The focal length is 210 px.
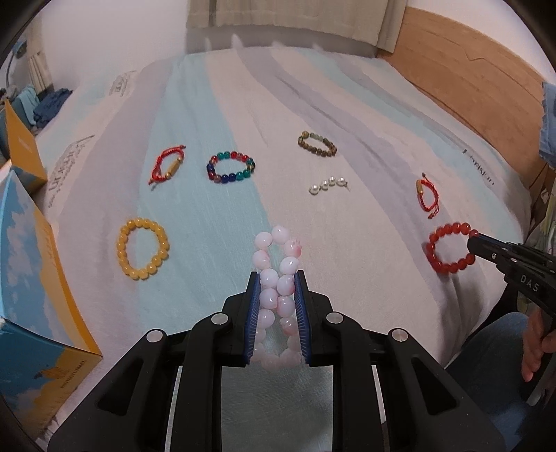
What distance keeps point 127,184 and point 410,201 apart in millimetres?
404

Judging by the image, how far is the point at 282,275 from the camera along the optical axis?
11.9 centimetres

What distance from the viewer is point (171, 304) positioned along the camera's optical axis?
0.16 metres

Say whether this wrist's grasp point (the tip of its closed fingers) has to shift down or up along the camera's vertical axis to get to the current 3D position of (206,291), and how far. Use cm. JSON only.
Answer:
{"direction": "down", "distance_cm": 2.0}

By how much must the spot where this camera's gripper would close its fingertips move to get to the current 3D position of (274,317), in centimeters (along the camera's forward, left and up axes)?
(-2.3, 0.1, -1.3)

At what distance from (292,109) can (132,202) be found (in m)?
0.37

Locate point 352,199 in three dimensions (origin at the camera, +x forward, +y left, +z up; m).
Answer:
(0.255, -0.095, 0.037)

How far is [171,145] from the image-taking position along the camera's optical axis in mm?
298

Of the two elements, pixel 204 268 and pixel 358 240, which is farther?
pixel 358 240

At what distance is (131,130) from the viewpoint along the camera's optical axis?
0.34m

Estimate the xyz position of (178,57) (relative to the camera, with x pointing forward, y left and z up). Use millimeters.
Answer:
(698, 477, 828)

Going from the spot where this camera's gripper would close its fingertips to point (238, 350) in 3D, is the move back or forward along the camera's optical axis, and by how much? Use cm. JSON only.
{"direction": "back", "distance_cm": 6.8}

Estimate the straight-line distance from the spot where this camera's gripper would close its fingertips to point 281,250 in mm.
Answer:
22

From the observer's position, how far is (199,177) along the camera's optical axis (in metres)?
0.25

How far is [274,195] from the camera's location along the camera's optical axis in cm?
24.5

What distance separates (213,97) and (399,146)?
1.445 feet

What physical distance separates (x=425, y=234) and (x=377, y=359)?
24.6 cm

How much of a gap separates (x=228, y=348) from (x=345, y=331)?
4.1cm

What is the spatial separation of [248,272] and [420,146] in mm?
470

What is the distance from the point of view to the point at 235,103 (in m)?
0.42

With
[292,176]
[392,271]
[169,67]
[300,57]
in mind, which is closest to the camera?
[392,271]

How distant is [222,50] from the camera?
754 millimetres

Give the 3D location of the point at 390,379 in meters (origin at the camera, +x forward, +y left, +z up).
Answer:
(0.049, -0.037, -0.049)

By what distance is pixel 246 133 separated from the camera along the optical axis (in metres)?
0.33

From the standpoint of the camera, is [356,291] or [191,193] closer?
[356,291]

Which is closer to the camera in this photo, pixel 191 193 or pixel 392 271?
pixel 392 271

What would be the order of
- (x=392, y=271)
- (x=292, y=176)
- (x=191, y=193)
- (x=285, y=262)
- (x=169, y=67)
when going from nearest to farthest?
1. (x=285, y=262)
2. (x=392, y=271)
3. (x=191, y=193)
4. (x=292, y=176)
5. (x=169, y=67)
